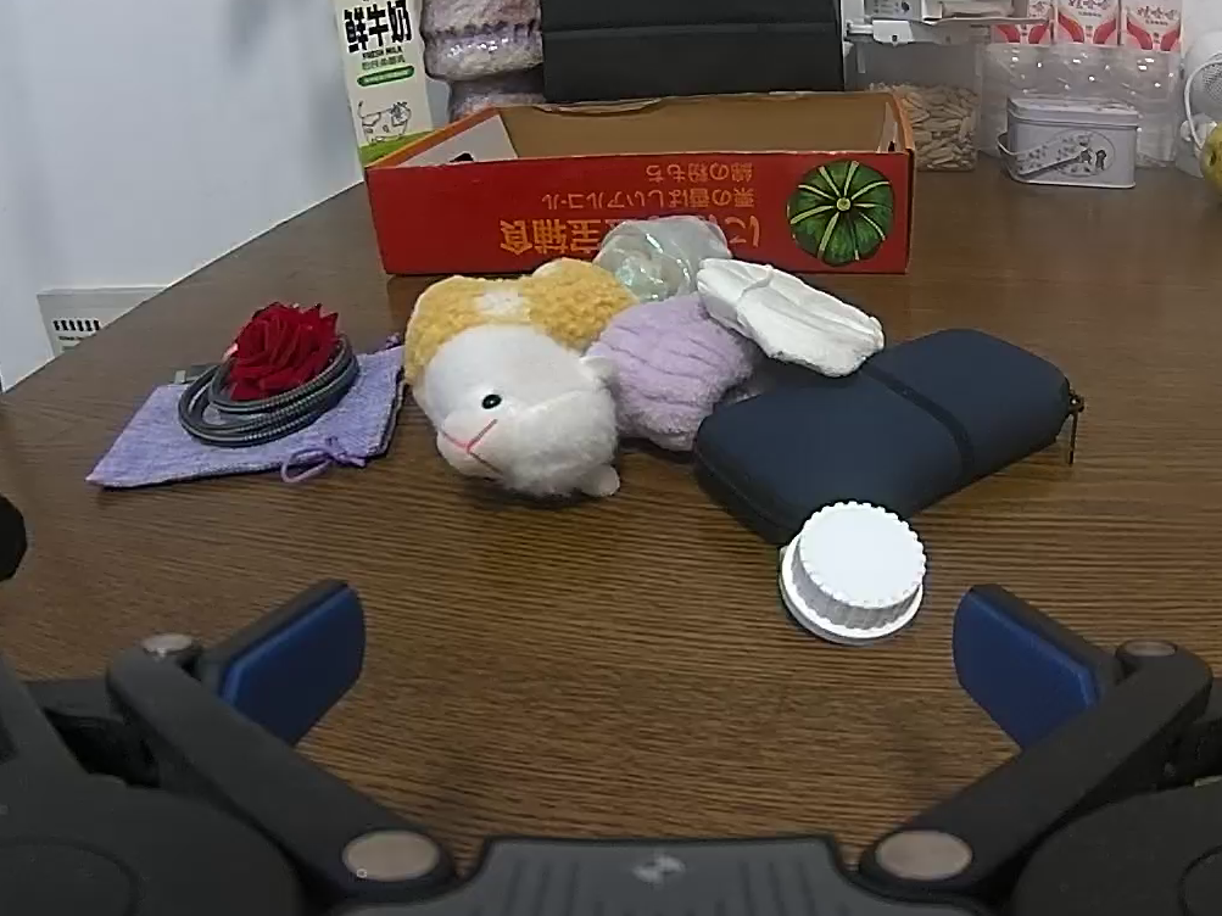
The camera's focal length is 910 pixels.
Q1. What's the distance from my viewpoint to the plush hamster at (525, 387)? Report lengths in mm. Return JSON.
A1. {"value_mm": 295}

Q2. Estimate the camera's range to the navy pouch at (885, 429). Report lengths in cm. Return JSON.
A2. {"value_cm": 28.8}

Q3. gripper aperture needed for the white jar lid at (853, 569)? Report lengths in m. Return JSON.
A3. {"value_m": 0.040}

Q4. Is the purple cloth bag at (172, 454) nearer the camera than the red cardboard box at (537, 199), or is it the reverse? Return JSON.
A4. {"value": "purple cloth bag"}

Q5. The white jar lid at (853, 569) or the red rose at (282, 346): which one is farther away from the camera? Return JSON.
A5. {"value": "red rose"}

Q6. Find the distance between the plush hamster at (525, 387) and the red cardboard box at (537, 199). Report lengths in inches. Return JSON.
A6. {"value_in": 9.5}

